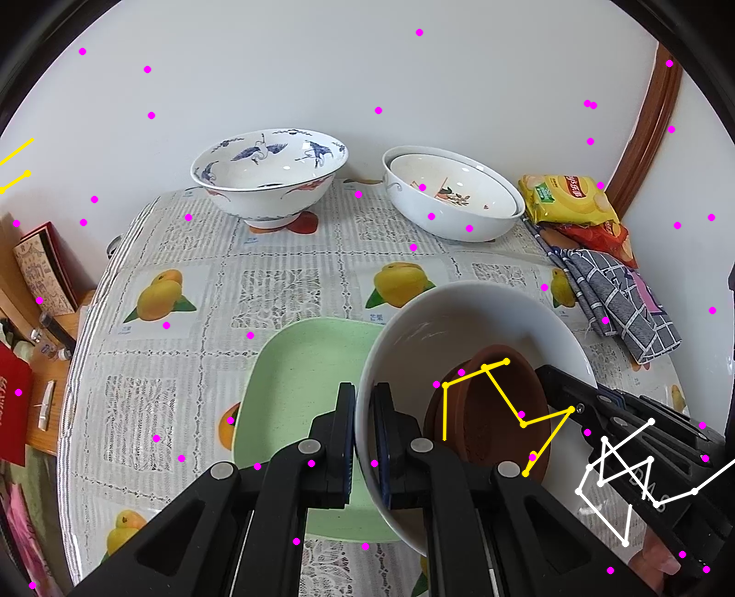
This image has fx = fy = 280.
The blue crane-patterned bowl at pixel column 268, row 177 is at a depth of 13.1 inches.
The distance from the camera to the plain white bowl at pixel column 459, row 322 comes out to 5.1 inches.
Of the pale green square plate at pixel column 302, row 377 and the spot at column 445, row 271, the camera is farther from the spot at column 445, row 271.
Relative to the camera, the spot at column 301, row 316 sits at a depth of 9.4 inches.
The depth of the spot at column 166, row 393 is 7.1 inches.
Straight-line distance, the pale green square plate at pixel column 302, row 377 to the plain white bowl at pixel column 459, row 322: 4.6 inches.
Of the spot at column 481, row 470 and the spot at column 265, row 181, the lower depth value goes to the spot at column 481, row 470.
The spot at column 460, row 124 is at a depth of 13.8 inches.
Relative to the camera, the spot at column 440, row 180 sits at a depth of 15.1 inches.
